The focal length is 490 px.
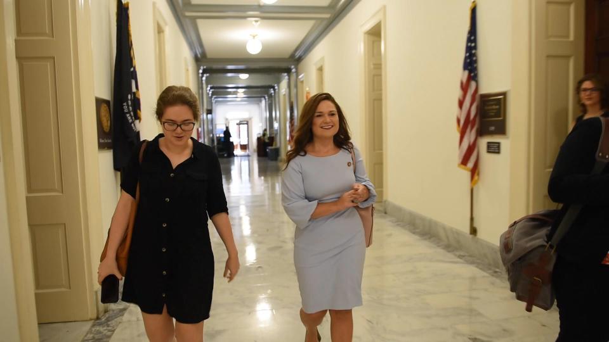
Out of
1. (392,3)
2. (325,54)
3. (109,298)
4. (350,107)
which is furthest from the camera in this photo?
(325,54)

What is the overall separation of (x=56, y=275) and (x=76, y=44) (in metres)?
1.68

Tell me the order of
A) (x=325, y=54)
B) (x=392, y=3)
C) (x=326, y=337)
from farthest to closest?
(x=325, y=54), (x=392, y=3), (x=326, y=337)

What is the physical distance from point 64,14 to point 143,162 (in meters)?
1.90

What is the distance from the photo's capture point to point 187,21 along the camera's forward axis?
35.9 feet

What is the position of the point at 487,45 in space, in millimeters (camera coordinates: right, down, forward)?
(1802, -1234, 4820)

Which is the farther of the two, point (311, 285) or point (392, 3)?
point (392, 3)

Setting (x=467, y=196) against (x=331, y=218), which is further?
(x=467, y=196)

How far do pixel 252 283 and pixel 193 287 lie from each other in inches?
95.3

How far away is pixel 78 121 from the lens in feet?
11.3

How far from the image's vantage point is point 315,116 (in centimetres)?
252

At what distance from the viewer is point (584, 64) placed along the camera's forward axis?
416 cm

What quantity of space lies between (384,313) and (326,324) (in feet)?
1.56

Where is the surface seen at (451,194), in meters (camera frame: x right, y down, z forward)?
(1.71, 0.28, 5.67)

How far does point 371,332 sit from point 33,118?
2749 mm

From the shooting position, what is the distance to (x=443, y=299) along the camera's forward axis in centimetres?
394

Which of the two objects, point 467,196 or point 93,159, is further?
point 467,196

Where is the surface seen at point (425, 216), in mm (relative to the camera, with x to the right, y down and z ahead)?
(1584, 595, 6418)

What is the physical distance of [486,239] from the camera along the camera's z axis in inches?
195

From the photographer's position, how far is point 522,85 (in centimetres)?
414

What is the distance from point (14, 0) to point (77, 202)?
4.76 ft

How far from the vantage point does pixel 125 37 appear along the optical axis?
440cm

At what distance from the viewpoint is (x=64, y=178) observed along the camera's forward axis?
3465 millimetres
